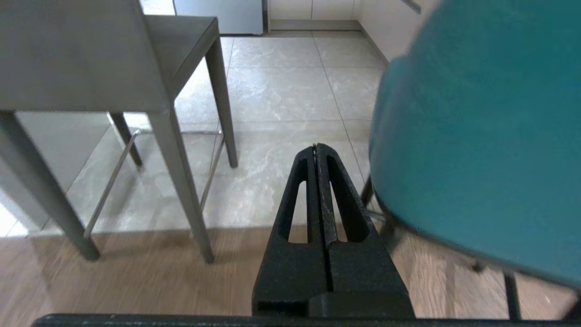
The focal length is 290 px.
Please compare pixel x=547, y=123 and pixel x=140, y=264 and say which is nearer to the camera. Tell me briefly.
I'd say pixel x=547, y=123.
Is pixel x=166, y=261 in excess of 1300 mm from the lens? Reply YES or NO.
NO
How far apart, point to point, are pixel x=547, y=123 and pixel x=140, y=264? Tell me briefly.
~966 mm
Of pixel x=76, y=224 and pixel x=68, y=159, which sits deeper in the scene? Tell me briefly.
Pixel x=68, y=159 is further.
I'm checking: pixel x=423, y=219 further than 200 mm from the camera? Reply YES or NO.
YES
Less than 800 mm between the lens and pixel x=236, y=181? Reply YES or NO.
NO
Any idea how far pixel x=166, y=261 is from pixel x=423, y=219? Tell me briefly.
I get 792 mm.
